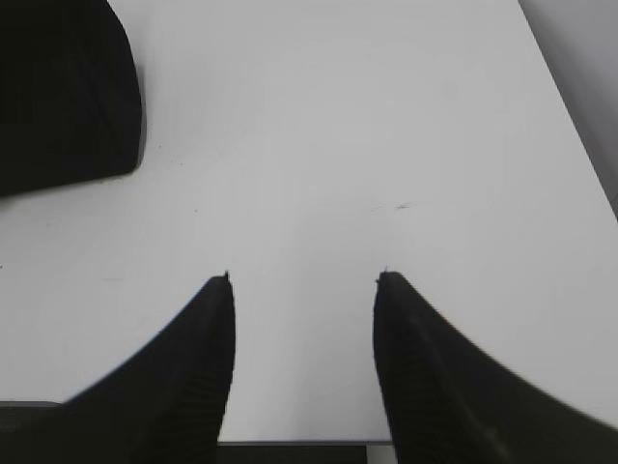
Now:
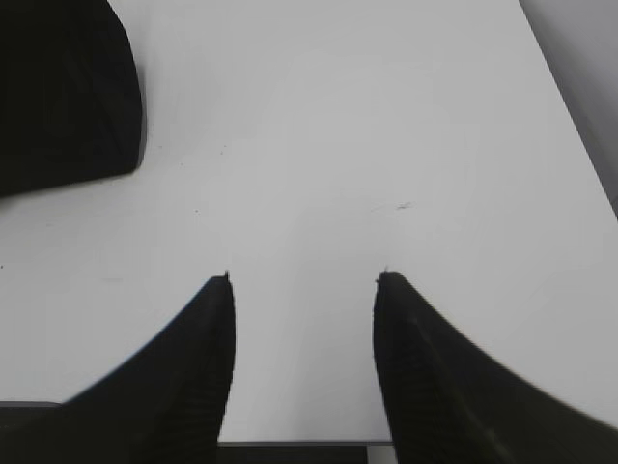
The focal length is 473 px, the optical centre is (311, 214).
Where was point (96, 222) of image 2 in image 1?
[95, 222]
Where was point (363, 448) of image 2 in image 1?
[363, 447]
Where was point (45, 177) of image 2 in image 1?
[45, 177]
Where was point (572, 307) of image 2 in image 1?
[571, 307]
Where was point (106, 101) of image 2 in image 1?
[106, 101]
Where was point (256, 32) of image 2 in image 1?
[255, 32]
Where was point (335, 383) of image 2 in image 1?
[335, 383]
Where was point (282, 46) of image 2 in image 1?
[281, 46]
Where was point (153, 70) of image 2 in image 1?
[152, 69]
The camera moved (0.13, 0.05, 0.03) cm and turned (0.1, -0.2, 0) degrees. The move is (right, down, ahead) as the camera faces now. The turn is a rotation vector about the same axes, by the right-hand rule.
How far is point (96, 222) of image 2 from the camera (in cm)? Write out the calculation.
In image 1: (95, 222)
Lens distortion: small
Without the rotation = (95, 222) rotated by (-0.1, 0.2, 0) degrees = (97, 223)
Disparity in x = 97 - 96 = 1 px, too small to triangulate
Estimated depth ~ 40.1 cm
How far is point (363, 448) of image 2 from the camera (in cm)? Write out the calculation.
In image 1: (363, 447)
Lens distortion: small
Without the rotation = (363, 447) rotated by (-0.1, 0.2, 0) degrees = (365, 448)
Disparity in x = 365 - 363 = 2 px, too small to triangulate
Estimated depth ~ 31.8 cm
